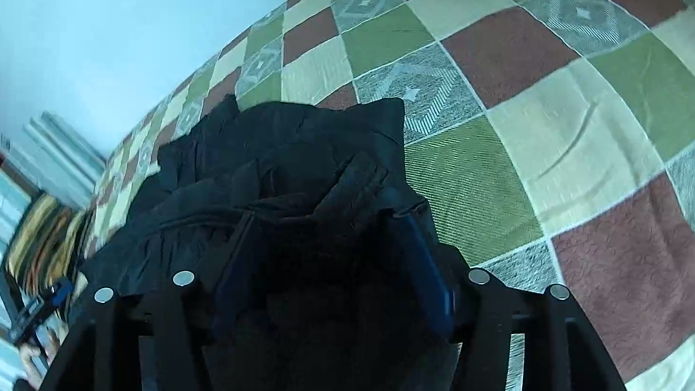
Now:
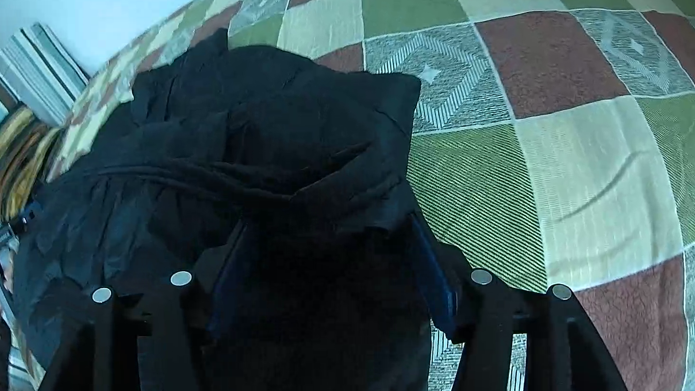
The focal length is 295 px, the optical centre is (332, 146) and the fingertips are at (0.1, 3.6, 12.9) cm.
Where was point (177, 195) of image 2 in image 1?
[225, 235]
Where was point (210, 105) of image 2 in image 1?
[236, 161]
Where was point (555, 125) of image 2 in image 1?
[521, 104]
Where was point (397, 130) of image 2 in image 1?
[392, 144]
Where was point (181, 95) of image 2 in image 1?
[206, 158]
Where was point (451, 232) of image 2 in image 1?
[450, 210]
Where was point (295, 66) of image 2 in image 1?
[301, 114]
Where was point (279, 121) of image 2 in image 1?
[300, 158]
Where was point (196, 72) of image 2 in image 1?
[216, 136]
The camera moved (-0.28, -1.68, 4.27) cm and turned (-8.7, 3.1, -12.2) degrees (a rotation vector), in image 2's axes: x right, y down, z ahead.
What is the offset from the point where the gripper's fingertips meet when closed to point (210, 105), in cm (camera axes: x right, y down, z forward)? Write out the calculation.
Same point in image 1: (236, 161)
Lens distortion: too large to triangulate
Depth by eye ~ 26.6 cm
Right of the camera ~ -11.8 cm
Down from the camera ~ -3.9 cm
From the fingertips = (right, down, depth) - fingertips = (-11.8, -3.9, 26.6) - (0.1, 3.6, 12.9) = (-11.9, -7.5, 13.7) cm
Between the fingers? no
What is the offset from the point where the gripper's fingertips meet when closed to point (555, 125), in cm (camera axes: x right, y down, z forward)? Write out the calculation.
Same point in image 1: (521, 104)
Lens distortion: too large to triangulate
Depth by eye ~ 14.2 cm
Right of the camera ~ 13.7 cm
Down from the camera ~ -1.2 cm
From the fingertips = (right, down, depth) - fingertips = (13.7, -1.2, 14.2) - (0.1, 3.6, 12.9) = (13.6, -4.8, 1.3) cm
Between the fingers? no
